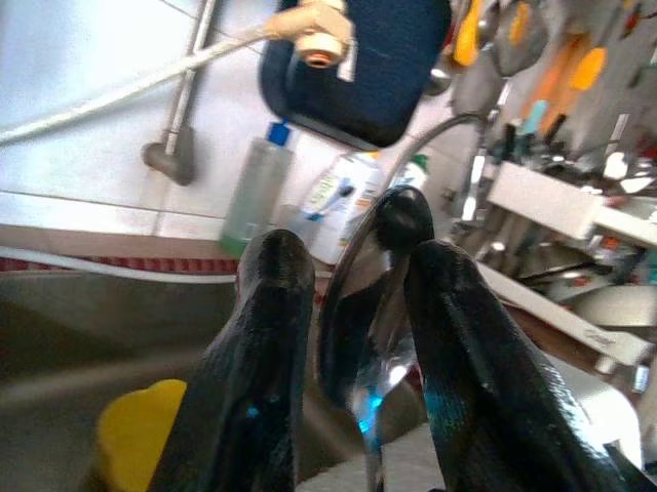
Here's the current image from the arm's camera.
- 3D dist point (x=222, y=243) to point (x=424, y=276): 51.8 centimeters
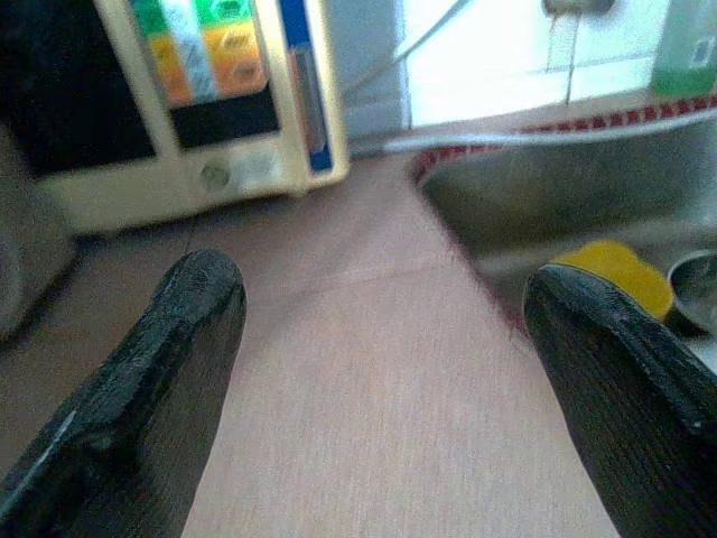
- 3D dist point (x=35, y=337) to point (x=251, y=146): 17.1 centimeters
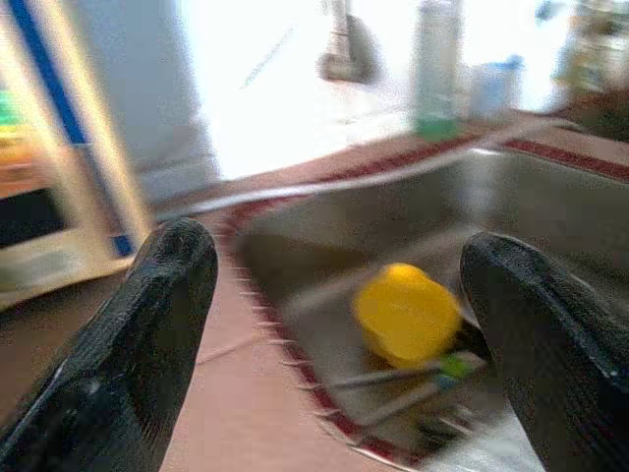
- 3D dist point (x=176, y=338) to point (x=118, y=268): 24.2 centimeters
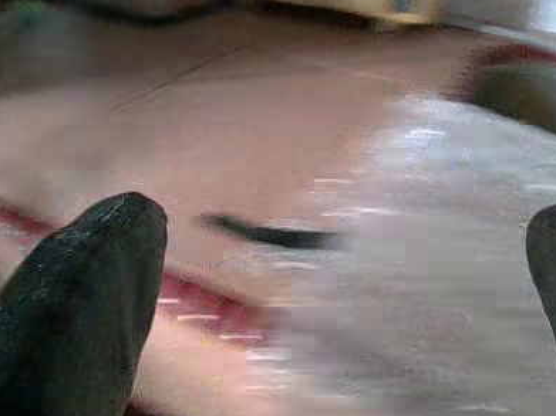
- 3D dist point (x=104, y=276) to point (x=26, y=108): 31.4 centimeters
